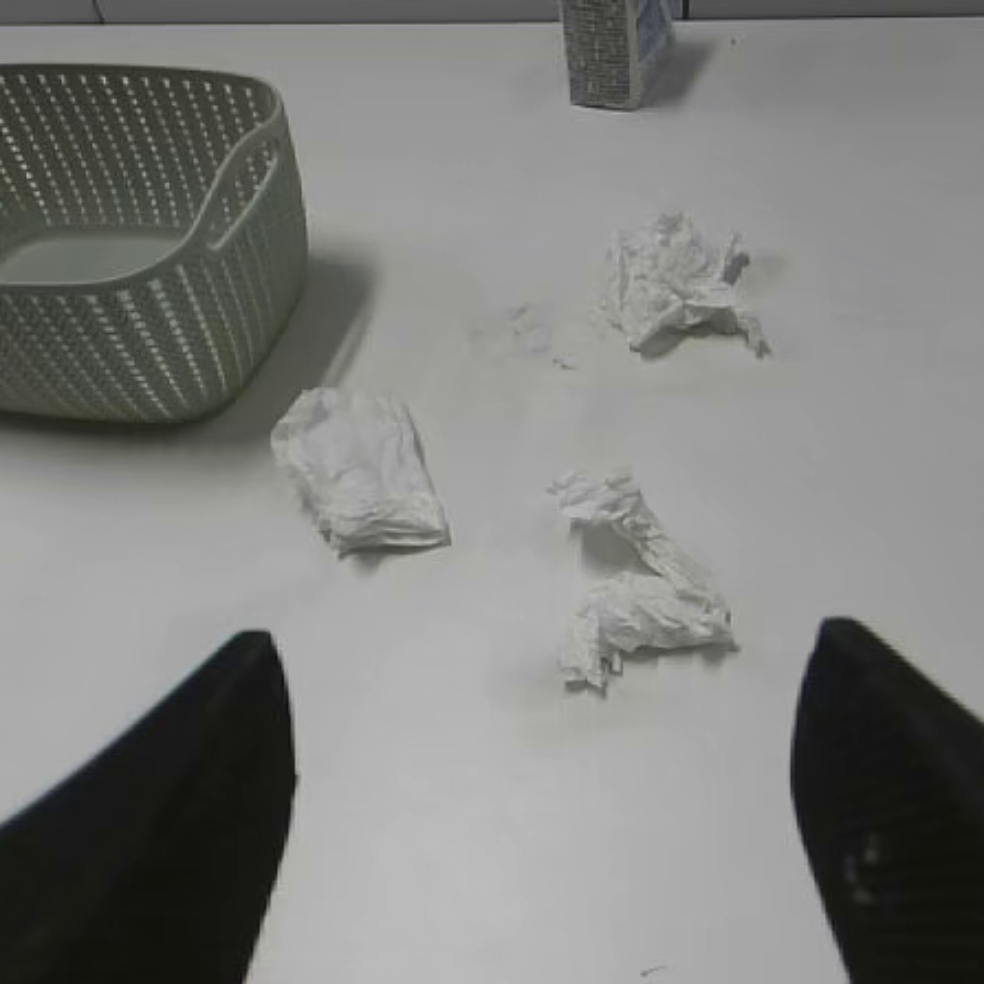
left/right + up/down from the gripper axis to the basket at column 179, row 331 Go 5.3 in left and 1.7 in down.
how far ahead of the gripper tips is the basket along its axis 12.1 in from the fingertips.
